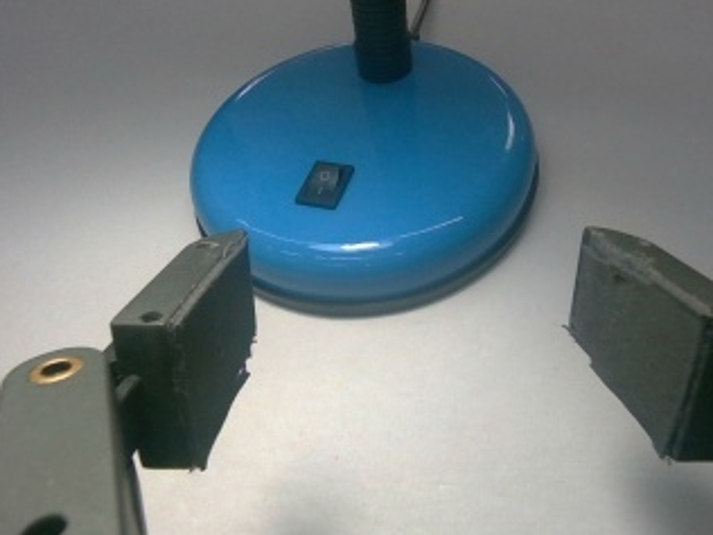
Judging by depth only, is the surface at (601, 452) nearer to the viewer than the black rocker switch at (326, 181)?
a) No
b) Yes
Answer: b) Yes
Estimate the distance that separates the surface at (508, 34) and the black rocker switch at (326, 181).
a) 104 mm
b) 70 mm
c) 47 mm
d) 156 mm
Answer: d) 156 mm
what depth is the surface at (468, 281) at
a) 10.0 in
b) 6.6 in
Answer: b) 6.6 in
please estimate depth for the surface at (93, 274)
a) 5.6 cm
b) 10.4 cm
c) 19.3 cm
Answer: c) 19.3 cm
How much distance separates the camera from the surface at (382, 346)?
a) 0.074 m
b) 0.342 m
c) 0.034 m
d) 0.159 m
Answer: d) 0.159 m
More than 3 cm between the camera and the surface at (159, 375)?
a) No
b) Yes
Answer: b) Yes
